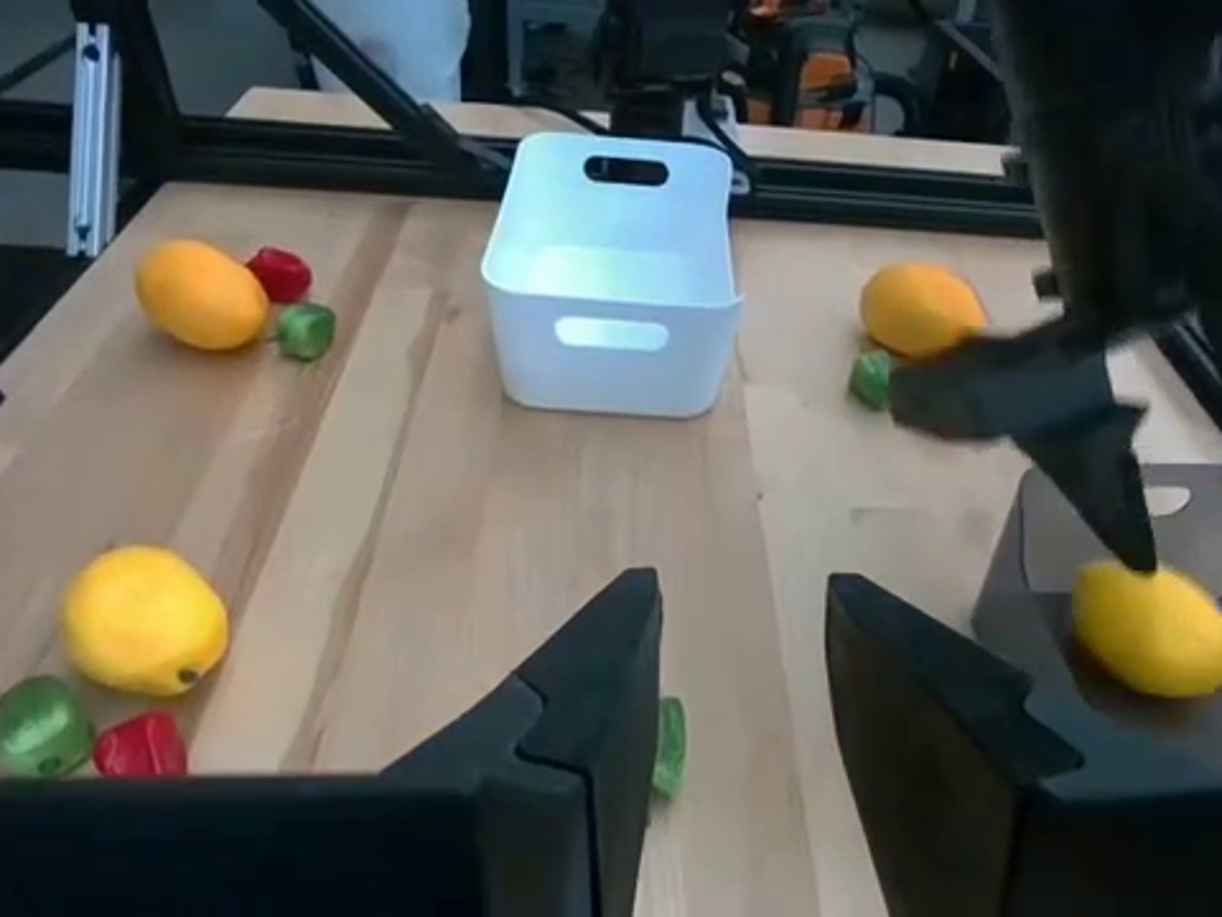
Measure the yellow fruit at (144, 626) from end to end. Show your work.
True size ≈ 5.4 cm
Opposite edges: (134, 692), (158, 548)
Size in pixels = sqrt((158 - 134)^2 + (692 - 548)^2) = 146 px
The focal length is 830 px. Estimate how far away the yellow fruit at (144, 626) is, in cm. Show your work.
Depth = focal length * true size / size in pixels = 830 * 5.4 / 146 = 30.7 cm
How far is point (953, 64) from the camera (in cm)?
226.8
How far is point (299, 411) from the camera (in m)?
0.45
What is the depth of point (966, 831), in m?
0.07
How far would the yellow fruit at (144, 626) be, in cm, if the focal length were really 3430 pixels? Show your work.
Depth = focal length * true size / size in pixels = 3430 * 5.4 / 146 = 126.9 cm
